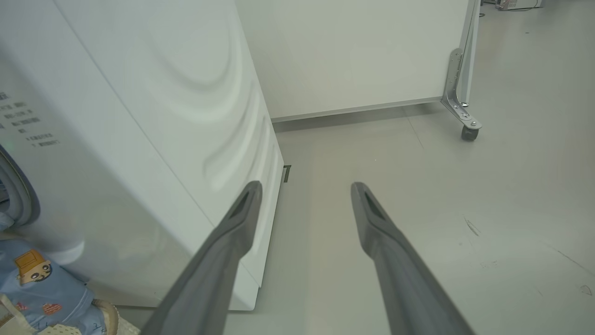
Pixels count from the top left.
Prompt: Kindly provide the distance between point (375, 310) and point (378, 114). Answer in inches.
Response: 27.0 inches

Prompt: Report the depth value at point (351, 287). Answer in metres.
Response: 0.429 metres

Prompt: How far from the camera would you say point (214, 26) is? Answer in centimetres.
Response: 36.5 centimetres

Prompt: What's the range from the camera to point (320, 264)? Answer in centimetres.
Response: 47.5 centimetres

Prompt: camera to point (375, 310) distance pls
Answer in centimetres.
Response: 39.1 centimetres

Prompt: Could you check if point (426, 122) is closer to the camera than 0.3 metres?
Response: No

